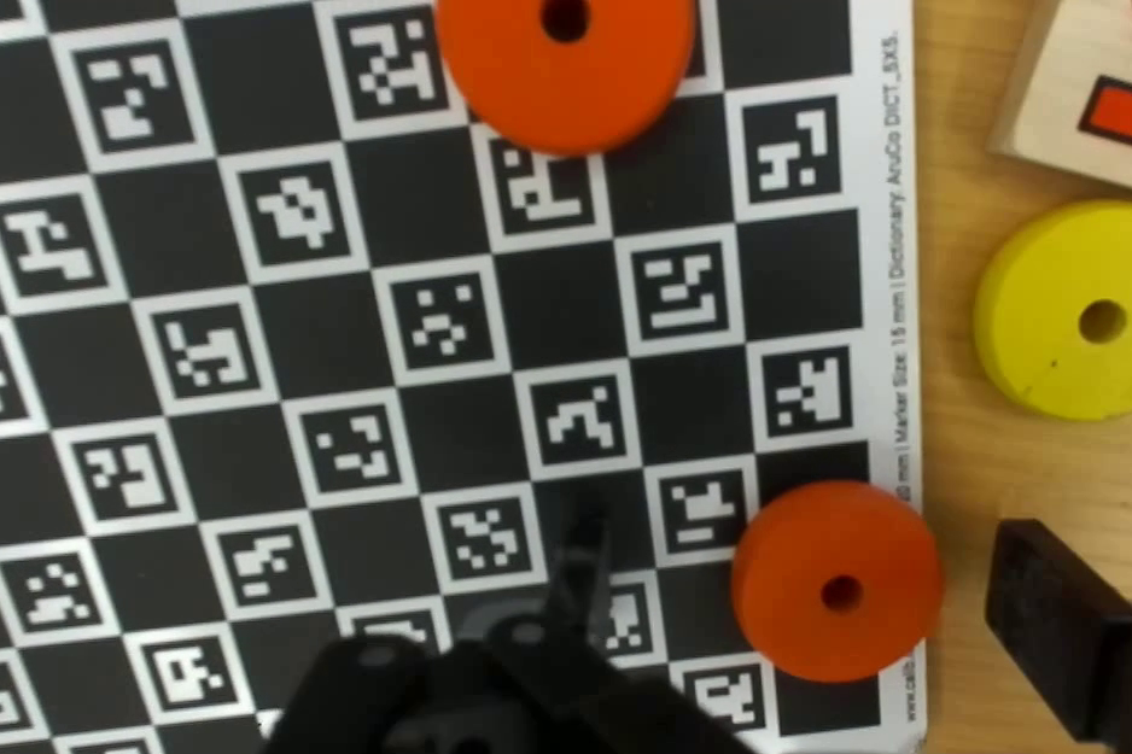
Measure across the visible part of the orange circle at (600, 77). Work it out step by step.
Real size ≈ 3.3 cm
Edge pixels: (454, 77), (682, 77)
Size in pixels = 682 - 454 = 228 px
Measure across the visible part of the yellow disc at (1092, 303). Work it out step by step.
Real size ≈ 3.6 cm
Edge pixels: (1092, 202), (1092, 419)
Size in pixels = 419 - 202 = 217 px
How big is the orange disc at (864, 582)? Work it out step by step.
Real size ≈ 3.6 cm
Edge pixels: (731, 582), (941, 582)
Size in pixels = 941 - 731 = 210 px
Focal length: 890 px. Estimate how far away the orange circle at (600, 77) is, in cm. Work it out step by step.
Depth = focal length · real size / size in pixels = 890 · 3.3 / 228 = 12.9 cm
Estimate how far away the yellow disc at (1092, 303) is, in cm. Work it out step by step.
Depth = focal length · real size / size in pixels = 890 · 3.6 / 217 = 14.8 cm
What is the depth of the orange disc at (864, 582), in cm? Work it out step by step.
Depth = focal length · real size / size in pixels = 890 · 3.6 / 210 = 15.3 cm
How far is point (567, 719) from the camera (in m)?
0.101
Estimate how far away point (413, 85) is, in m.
0.136
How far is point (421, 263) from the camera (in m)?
0.145
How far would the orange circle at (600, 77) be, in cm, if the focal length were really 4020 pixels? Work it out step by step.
Depth = focal length · real size / size in pixels = 4020 · 3.3 / 228 = 58.2 cm
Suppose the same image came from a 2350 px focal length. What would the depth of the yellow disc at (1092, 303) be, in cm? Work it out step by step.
Depth = focal length · real size / size in pixels = 2350 · 3.6 / 217 = 39.0 cm
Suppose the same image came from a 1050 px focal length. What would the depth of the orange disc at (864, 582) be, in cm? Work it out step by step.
Depth = focal length · real size / size in pixels = 1050 · 3.6 / 210 = 18.0 cm
